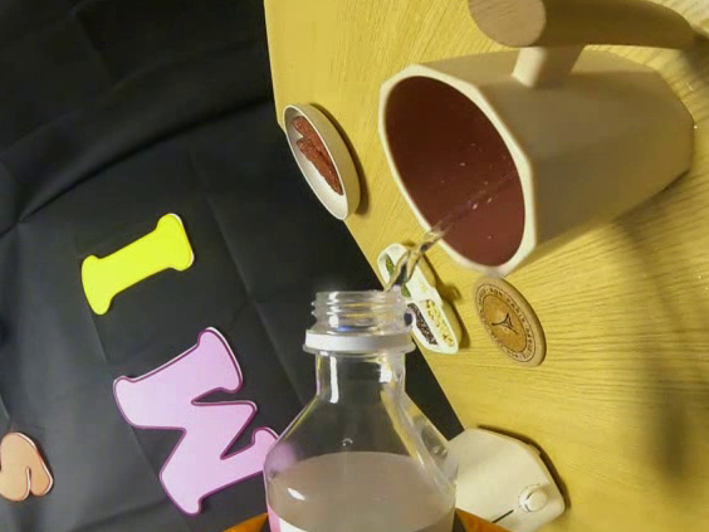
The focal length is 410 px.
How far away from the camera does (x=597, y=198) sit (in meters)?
0.096

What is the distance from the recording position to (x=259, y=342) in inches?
29.99

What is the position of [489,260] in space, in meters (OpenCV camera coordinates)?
(0.041, -0.003, 0.121)

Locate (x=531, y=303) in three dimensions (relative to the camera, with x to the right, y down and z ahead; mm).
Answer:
(129, 27, 282)

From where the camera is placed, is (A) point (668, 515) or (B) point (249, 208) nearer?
(A) point (668, 515)

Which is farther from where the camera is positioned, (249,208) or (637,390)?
(249,208)

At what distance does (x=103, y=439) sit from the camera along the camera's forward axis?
69.8 cm

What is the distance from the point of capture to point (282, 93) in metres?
0.624

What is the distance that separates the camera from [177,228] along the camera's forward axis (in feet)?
2.838

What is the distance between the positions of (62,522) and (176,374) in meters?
0.588

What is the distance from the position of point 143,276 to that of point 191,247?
0.130 metres

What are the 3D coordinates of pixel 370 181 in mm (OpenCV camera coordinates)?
(19, -125, 518)

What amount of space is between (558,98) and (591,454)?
0.324 m

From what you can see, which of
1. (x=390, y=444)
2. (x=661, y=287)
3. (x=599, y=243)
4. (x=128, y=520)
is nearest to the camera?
(x=390, y=444)

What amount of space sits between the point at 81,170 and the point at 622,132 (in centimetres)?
117.6

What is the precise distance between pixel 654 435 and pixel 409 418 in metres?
0.202

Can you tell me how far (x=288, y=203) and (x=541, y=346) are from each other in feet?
2.279

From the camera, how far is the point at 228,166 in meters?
0.927

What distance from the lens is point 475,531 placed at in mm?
104

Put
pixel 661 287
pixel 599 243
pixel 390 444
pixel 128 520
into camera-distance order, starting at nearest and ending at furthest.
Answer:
pixel 390 444 → pixel 661 287 → pixel 599 243 → pixel 128 520

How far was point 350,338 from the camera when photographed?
0.110 metres

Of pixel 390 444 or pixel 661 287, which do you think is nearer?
pixel 390 444

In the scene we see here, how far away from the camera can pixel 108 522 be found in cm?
62.7
